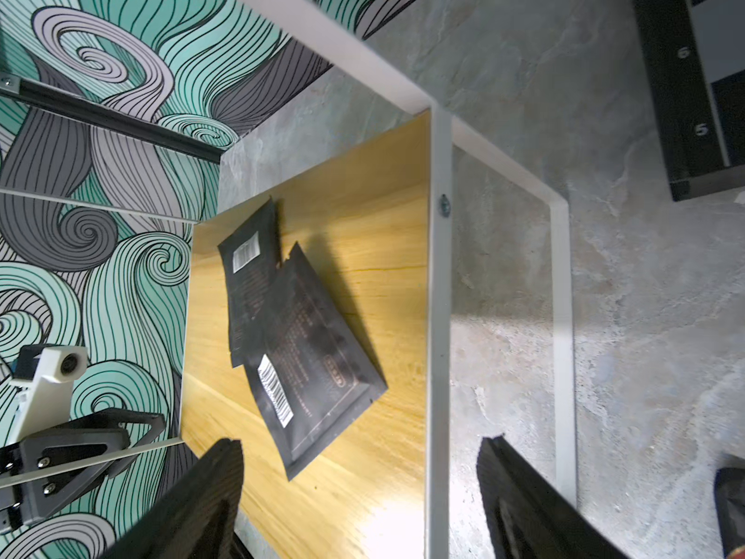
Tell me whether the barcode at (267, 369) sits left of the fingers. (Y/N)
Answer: Y
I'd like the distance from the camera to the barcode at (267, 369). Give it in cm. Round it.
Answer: The range from the camera to the barcode at (267, 369) is 18 centimetres.
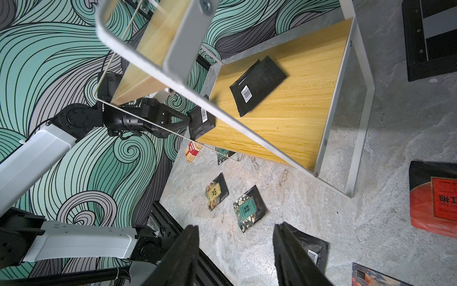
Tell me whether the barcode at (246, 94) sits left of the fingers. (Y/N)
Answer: N
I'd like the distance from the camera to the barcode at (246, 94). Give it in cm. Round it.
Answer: The range from the camera to the barcode at (246, 94) is 28 centimetres.
